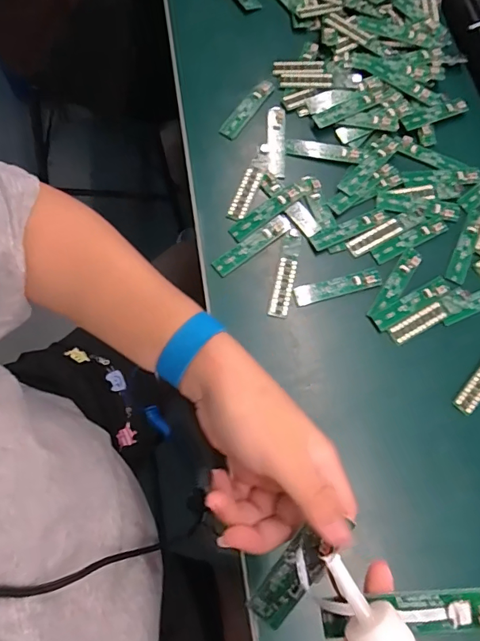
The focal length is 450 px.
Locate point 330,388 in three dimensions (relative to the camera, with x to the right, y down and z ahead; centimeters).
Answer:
(7.9, 5.9, 38.8)

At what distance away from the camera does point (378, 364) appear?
1.309ft

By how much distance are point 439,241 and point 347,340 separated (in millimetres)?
141

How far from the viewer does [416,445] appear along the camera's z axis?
1.248 feet

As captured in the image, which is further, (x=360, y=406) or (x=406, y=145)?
(x=406, y=145)

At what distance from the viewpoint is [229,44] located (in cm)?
51.7

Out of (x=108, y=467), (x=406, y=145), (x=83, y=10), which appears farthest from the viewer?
(x=83, y=10)

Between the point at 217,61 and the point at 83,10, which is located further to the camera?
the point at 83,10

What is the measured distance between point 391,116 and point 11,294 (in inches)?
15.96

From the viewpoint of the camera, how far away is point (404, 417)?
38.7 centimetres

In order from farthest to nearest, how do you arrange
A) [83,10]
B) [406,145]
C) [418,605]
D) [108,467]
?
[83,10], [406,145], [108,467], [418,605]

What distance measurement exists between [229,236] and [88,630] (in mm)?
324

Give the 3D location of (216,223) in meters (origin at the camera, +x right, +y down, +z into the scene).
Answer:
(-0.022, -0.092, 0.428)

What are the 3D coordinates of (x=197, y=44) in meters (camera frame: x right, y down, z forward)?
(-0.050, -0.321, 0.520)

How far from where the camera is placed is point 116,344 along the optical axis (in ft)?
0.98

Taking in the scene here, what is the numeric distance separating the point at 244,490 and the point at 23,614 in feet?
0.44

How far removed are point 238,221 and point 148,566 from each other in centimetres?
32.1

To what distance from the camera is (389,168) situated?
45.3 cm

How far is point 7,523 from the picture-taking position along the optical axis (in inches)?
9.02

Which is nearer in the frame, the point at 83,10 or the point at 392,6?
the point at 392,6

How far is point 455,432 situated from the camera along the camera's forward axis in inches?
15.20

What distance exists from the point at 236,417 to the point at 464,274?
1.003ft

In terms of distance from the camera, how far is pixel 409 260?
42.6 centimetres
